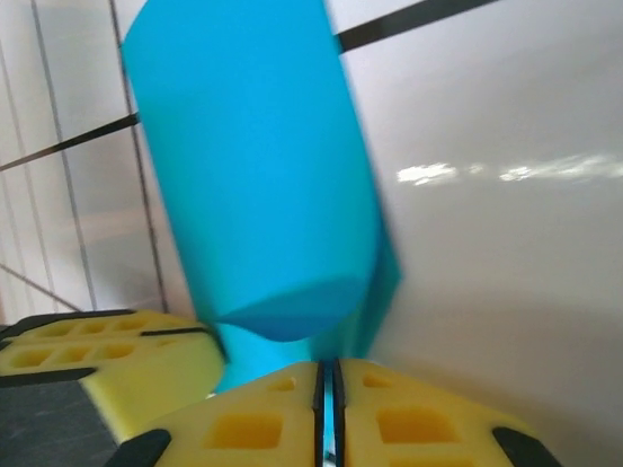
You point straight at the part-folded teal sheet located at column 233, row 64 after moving 2.4 centimetres left and 5.7 centimetres up.
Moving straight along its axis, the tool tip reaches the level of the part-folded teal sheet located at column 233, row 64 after 5.2 centimetres.
